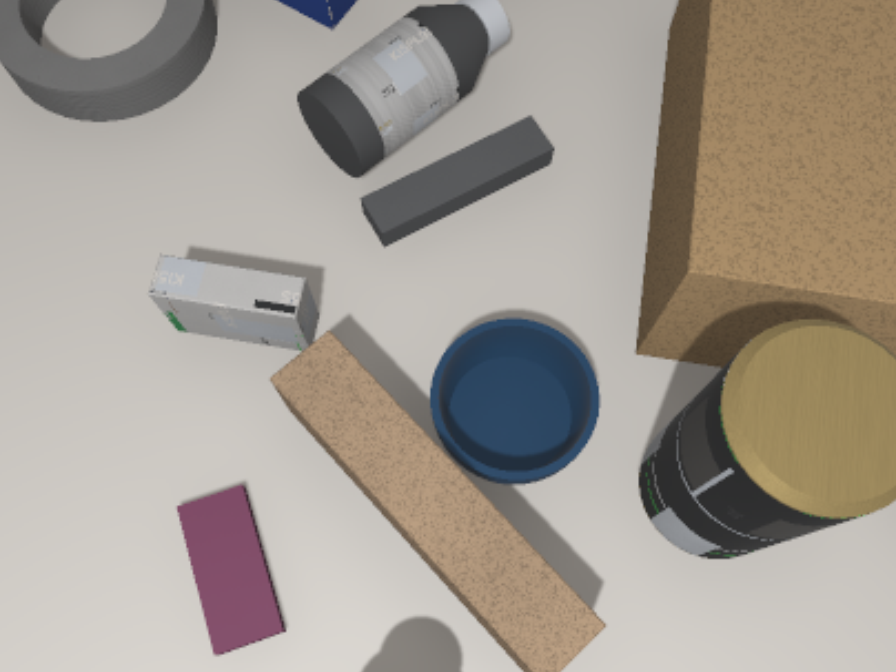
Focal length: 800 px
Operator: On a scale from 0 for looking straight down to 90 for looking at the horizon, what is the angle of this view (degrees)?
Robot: About 22°
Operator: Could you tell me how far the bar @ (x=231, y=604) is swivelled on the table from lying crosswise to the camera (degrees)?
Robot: About 71°
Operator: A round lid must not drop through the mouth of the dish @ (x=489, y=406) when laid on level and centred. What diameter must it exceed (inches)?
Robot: About 3 in
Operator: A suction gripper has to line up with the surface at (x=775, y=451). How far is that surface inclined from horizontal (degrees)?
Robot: About 0°
